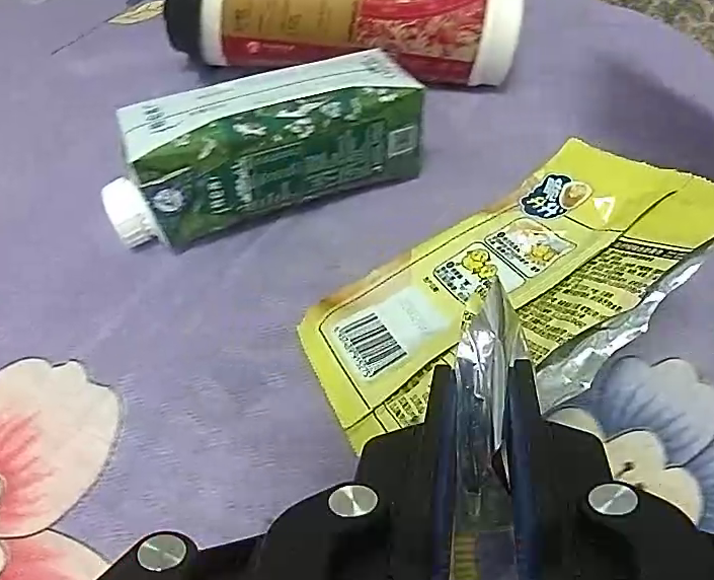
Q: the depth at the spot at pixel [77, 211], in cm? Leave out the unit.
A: 26
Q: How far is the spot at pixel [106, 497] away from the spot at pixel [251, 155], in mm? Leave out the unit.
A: 130
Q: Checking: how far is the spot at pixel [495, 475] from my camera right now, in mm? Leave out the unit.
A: 118
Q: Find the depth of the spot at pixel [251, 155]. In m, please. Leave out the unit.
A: 0.23
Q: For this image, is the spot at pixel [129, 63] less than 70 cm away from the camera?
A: Yes
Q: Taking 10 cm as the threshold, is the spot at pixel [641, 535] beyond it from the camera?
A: No
